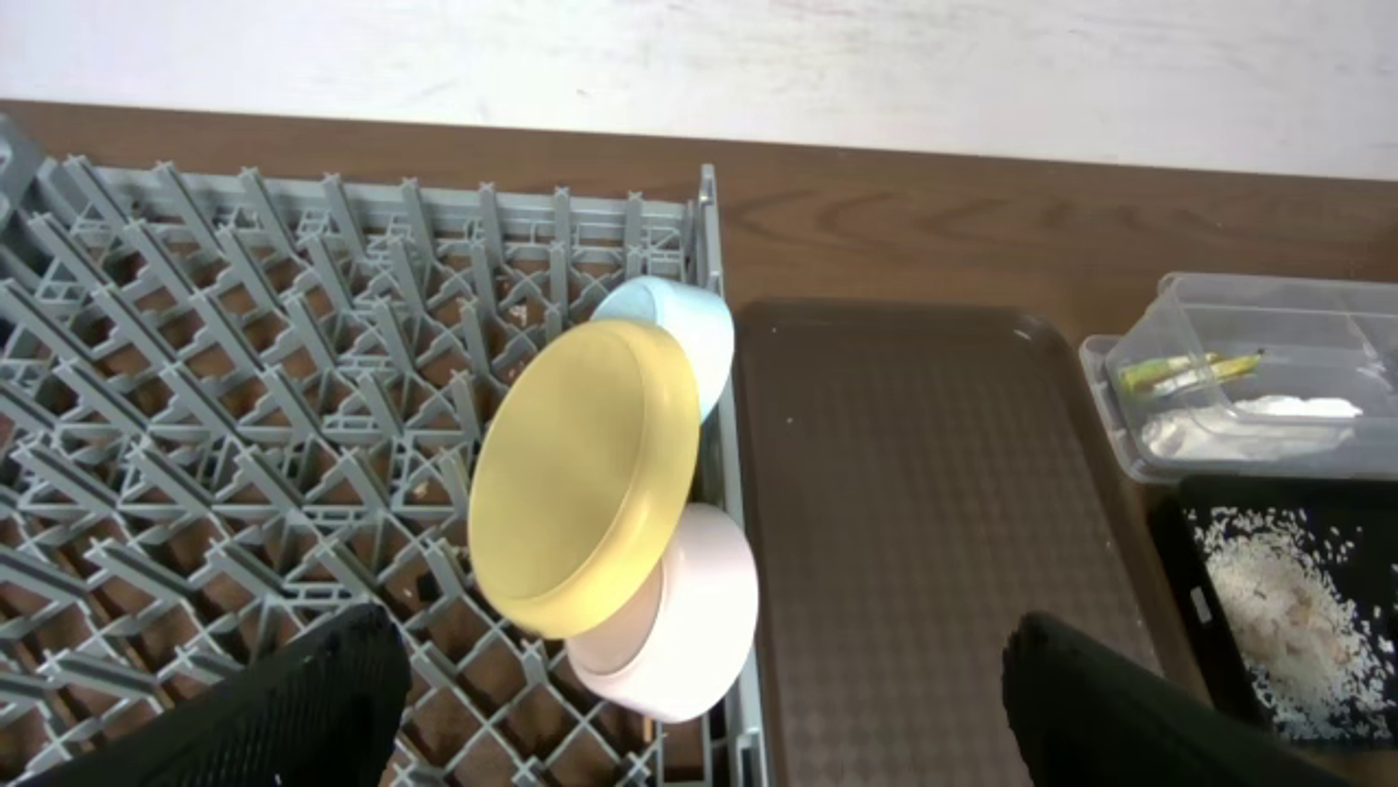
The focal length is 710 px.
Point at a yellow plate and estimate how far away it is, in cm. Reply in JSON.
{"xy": [584, 468], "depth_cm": 36.2}
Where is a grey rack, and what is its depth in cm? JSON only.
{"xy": [274, 335], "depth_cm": 51.5}
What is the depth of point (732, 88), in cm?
65.6
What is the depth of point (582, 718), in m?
0.404
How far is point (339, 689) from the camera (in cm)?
8.1
